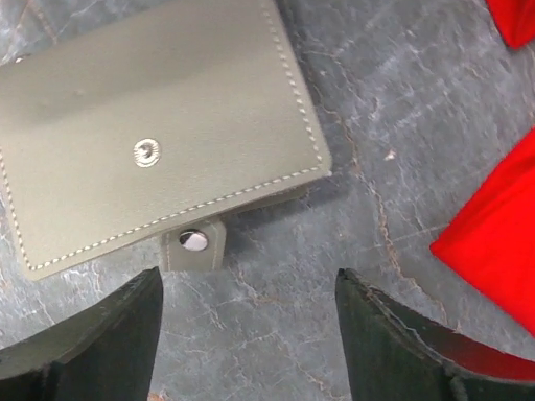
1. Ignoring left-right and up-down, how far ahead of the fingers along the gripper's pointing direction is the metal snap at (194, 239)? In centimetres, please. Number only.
1.0
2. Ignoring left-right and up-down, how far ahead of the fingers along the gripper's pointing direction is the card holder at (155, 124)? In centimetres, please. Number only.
3.2
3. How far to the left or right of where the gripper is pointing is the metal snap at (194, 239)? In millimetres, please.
left 18
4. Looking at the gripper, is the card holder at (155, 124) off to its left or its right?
left
